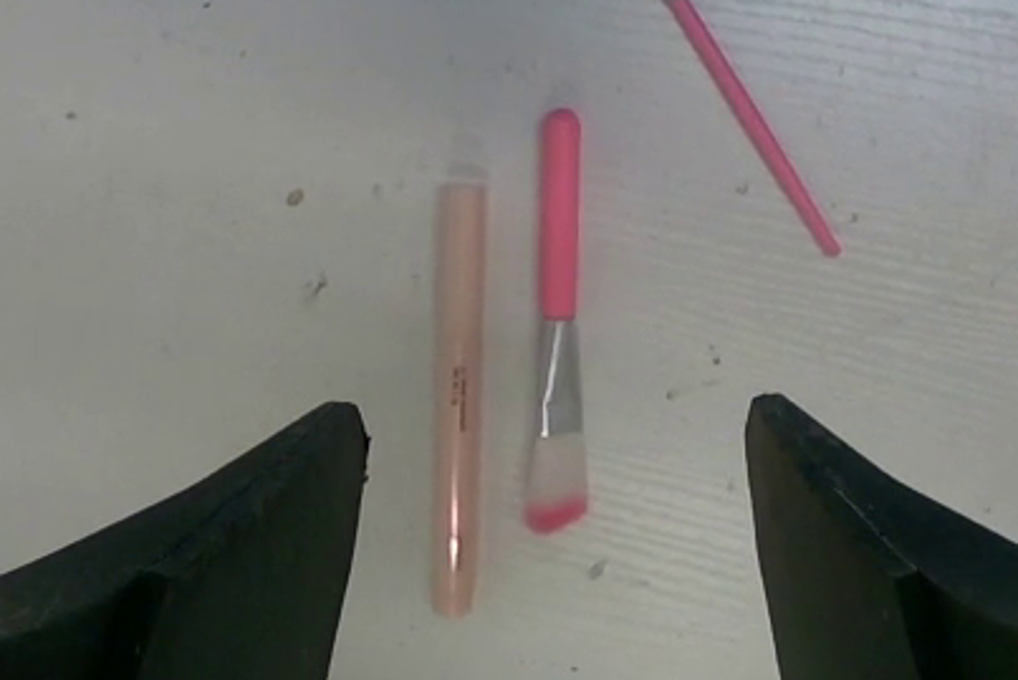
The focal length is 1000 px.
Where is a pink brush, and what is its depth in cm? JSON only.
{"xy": [559, 471], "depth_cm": 30.0}
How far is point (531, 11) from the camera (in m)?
0.278
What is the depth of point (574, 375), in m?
0.295
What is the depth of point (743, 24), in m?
0.275
